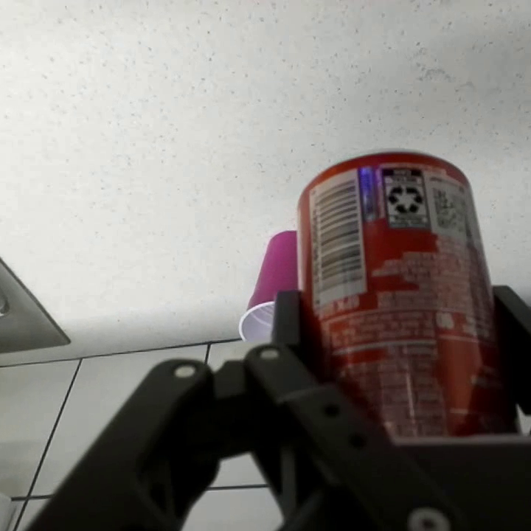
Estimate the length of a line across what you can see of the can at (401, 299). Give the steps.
Actual span ≈ 5.2 cm
Opposite edges: (303, 319), (490, 283)
Span in the image = sqrt((490 - 303)^2 + (319 - 283)^2) = 190 px
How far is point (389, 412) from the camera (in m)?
0.122
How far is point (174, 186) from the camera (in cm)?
56.5
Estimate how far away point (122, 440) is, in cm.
9.4
